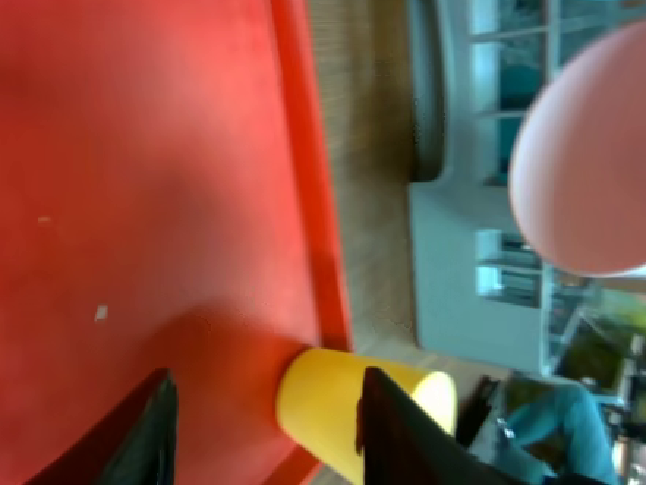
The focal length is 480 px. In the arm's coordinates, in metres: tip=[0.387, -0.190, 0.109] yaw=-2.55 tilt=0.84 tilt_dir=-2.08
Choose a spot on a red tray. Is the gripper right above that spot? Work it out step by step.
Red tray: pixel (69, 220)
Where the gripper would land: (45, 283)
Offset right in the image: about 0.010 m
Offset up in the image: about 0.024 m
Image right, in the arm's axes = (cos(yaw), sin(yaw)) = (cos(-2.55), sin(-2.55)) = (-0.830, -0.558)
Image up, in the arm's axes = (-sin(yaw), cos(yaw)) = (0.558, -0.830)
Move = offset right * image right + offset up * image up = 0.010 * (-0.830, -0.558) + 0.024 * (0.558, -0.830) = (0.005, -0.026) m
New position = tip + move = (0.387, -0.190) + (0.005, -0.026) = (0.392, -0.216) m
Distance to move = sqrt(0.005^2 + (-0.026)^2) = 0.026 m
Lined up (within 0.02 m)? 0.026 >= 0.02, so no
